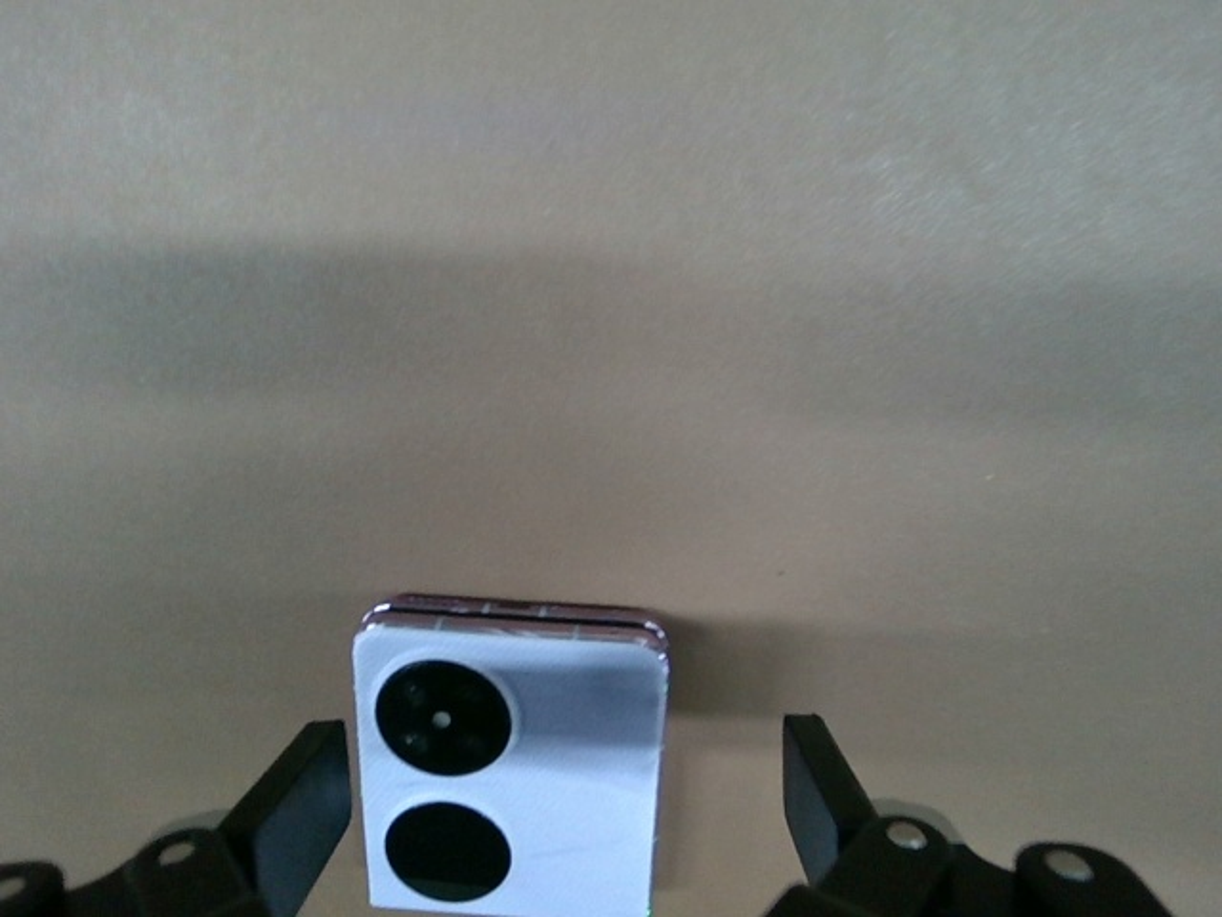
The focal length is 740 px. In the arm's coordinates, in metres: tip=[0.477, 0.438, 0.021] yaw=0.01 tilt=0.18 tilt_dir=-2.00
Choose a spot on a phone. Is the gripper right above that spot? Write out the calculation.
Phone: at (512, 772)
Spot straight below the gripper: (570, 715)
Offset right in the image ≈ -0.014 m
Offset up in the image ≈ -0.017 m
Image right, in the arm's axes = (cos(yaw), sin(yaw)) = (cos(0.01), sin(0.01)) = (1.000, 0.010)
Image up, in the arm's axes = (-sin(yaw), cos(yaw)) = (-0.010, 1.000)
Move = offset right * image right + offset up * image up = -0.014 * (1.000, 0.010) + (-0.017) * (-0.010, 1.000) = (-0.014, -0.017) m
Target = tip + move = (0.477, 0.438) + (-0.014, -0.017) = (0.463, 0.421) m
Length of the move = sqrt((-0.014)^2 + (-0.017)^2) = 0.022 m
Lined up (within 0.02 m)? 0.022 >= 0.02, so no
